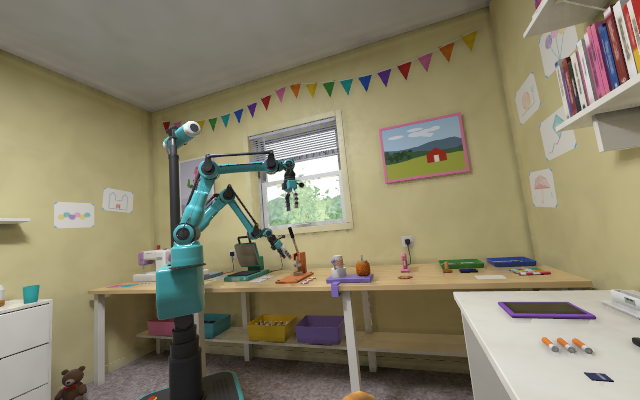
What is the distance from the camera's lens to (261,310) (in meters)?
2.364

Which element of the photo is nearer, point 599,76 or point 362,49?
point 599,76

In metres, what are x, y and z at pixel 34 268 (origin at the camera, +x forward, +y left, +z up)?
(1.934, 2.130, -0.511)

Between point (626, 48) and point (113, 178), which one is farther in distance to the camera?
point (113, 178)

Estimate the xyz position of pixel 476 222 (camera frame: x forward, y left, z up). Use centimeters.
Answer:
(185.6, -112.0, -16.1)

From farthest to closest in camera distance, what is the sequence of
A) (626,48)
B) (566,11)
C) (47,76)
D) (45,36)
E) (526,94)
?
(47,76) → (45,36) → (526,94) → (566,11) → (626,48)

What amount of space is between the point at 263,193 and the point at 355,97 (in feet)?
4.126

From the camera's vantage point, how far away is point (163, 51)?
208.8 cm

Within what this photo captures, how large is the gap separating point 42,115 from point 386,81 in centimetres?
280.1

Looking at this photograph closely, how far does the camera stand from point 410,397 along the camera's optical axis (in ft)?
5.283

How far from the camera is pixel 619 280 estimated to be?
3.374ft

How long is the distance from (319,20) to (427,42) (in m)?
0.873

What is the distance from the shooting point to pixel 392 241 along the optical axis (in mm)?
2034

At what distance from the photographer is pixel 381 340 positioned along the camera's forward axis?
5.997 feet

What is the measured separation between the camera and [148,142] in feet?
9.642

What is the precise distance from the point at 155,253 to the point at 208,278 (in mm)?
609

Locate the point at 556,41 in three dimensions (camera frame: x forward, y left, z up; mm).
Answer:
(1217, -1110, 744)

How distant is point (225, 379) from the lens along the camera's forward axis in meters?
1.568

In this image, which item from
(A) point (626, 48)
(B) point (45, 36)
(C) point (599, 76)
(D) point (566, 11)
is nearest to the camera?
(A) point (626, 48)

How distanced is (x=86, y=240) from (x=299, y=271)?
1.935 m

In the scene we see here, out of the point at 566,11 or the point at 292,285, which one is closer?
the point at 566,11

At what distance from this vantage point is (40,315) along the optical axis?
5.229ft

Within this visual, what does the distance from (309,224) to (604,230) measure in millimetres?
1864
